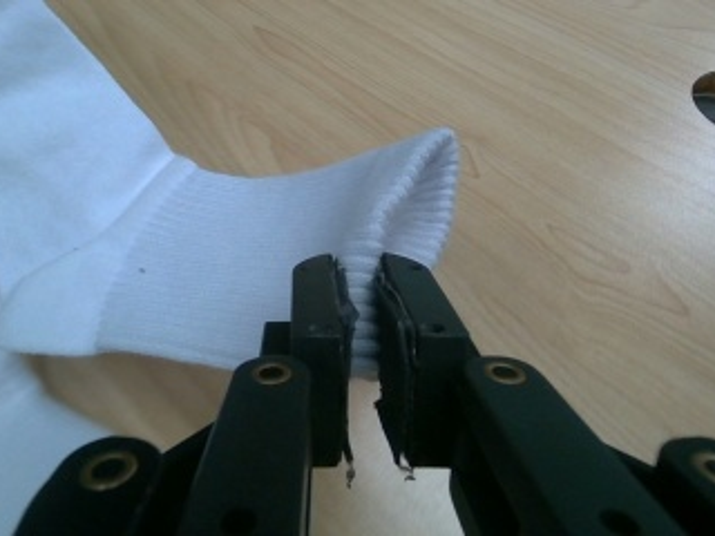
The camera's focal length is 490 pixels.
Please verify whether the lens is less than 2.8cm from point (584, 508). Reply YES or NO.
NO.

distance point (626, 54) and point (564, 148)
Approximately 9cm.

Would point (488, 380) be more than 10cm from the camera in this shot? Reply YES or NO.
NO.

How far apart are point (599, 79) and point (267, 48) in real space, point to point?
Approximately 18cm.

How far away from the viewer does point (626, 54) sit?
Approximately 28cm.

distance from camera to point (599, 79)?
Approximately 27cm.

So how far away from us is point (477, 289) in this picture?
Approximately 20cm.

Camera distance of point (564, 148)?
Approximately 24cm.

